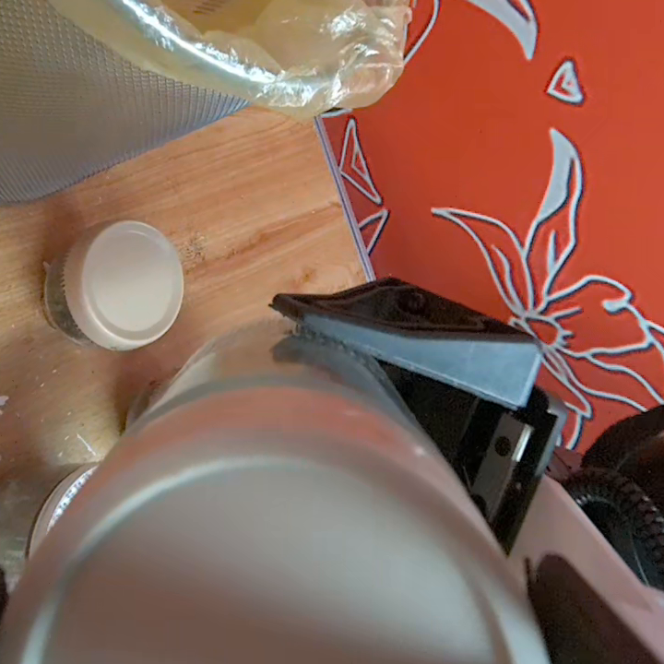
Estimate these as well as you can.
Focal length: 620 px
Side to side, the width of the lid at column 121, row 271 is about 82 mm.
From the viewpoint of this photo, the lid at column 121, row 271 is 416 mm away.
